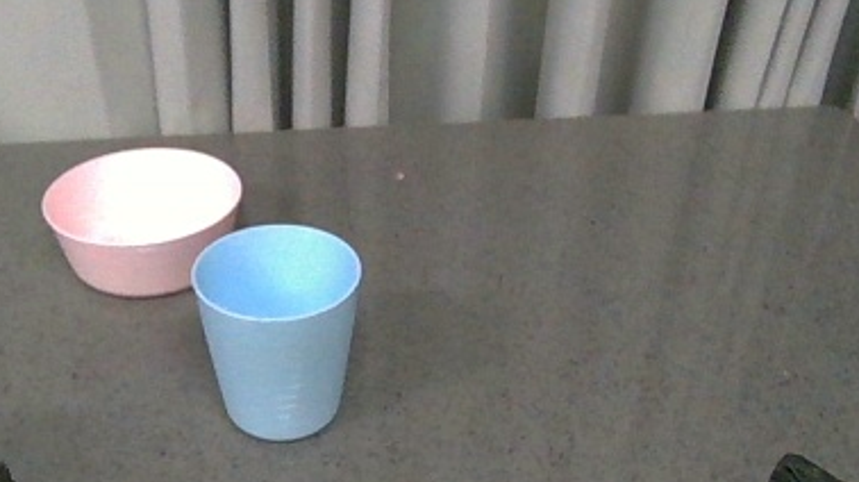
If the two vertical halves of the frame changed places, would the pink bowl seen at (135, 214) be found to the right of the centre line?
Yes

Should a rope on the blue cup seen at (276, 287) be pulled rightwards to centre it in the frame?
Yes

